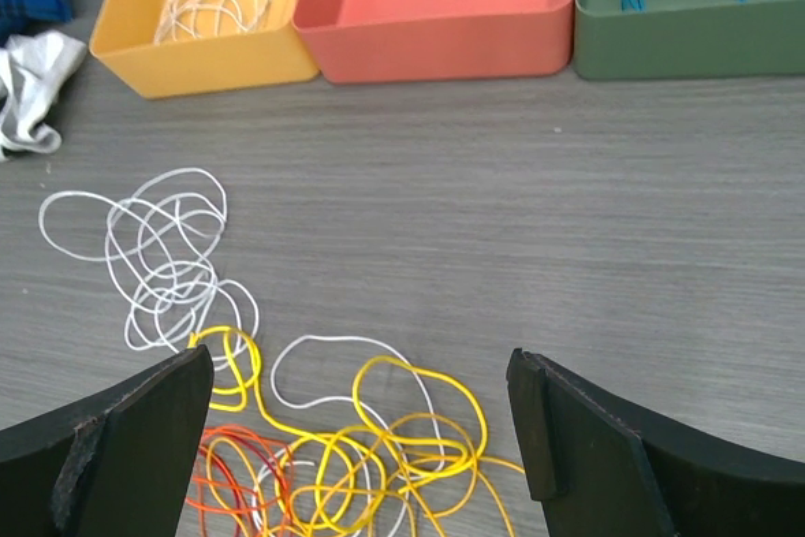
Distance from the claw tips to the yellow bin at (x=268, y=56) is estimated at 32.2 centimetres.
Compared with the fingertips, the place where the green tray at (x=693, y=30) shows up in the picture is higher.
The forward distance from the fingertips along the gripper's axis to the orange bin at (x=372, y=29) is 27.1 centimetres.
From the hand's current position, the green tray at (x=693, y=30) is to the right.
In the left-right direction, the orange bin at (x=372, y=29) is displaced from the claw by 0.3 centimetres right.
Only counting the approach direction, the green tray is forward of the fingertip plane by 21.7 centimetres.
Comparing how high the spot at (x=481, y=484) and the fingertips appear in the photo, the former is lower.
